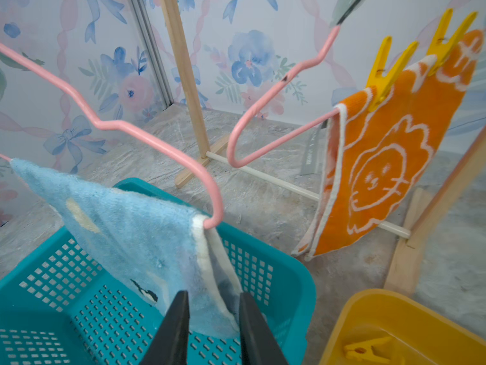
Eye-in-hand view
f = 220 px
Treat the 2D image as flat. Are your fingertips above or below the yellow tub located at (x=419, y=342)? above
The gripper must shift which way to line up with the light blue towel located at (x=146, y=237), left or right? left
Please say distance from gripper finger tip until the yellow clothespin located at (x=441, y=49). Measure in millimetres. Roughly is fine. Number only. 322
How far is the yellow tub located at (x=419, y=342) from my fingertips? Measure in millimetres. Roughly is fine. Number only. 294
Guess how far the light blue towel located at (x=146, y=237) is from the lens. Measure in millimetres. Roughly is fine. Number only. 142
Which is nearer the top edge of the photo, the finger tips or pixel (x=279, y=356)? the finger tips
